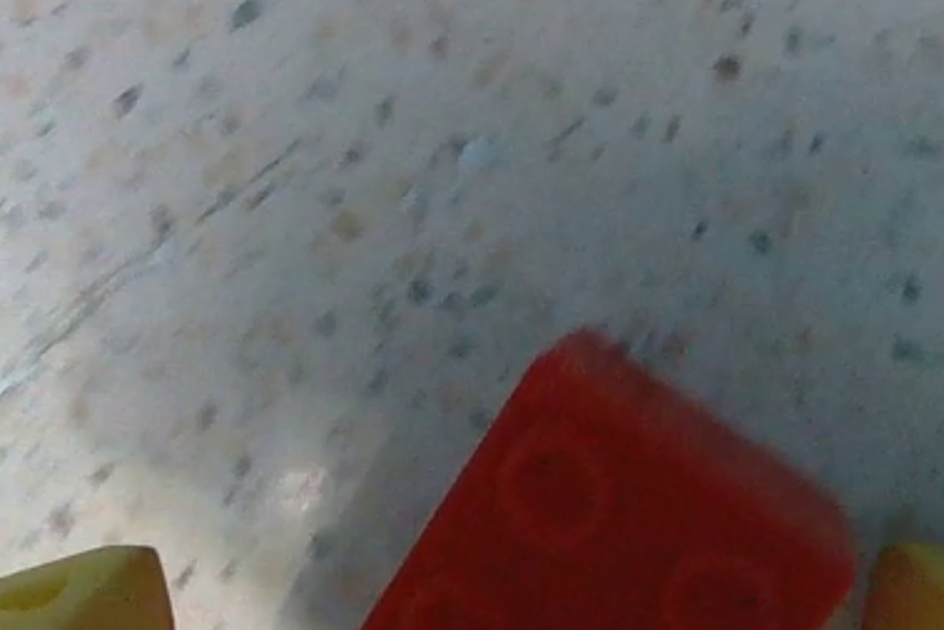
lateral offset of the red brick near 574,626 from the gripper fingers? (in cm)
Answer:
0.5 cm right
the depth at the red brick near 574,626? (in cm)
Answer:
Around 8.5 cm
